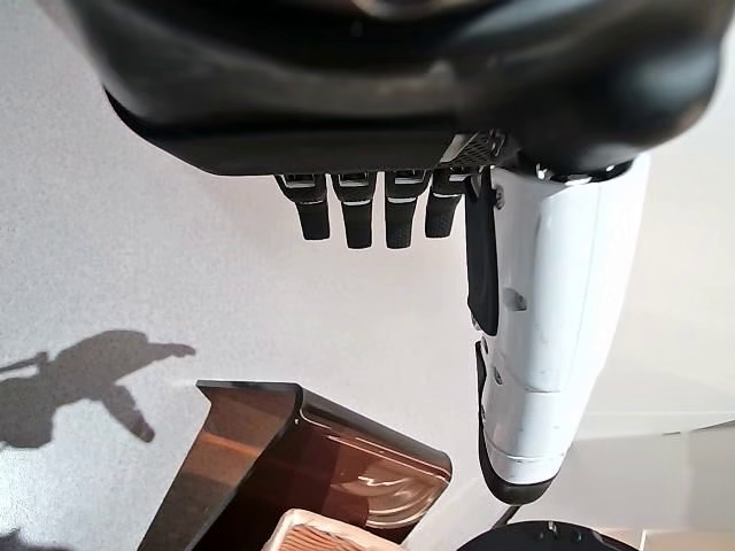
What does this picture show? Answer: A robot's black hand with a large white digit hangs over a pale surface, with a glossy brown open container below it and a shadow to the left.
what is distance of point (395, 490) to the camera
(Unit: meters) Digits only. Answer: 0.435
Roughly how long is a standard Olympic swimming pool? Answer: 50 metres
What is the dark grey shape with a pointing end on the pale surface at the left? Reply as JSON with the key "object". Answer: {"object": "shadow"}
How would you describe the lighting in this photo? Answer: Bright, with distinct shadows
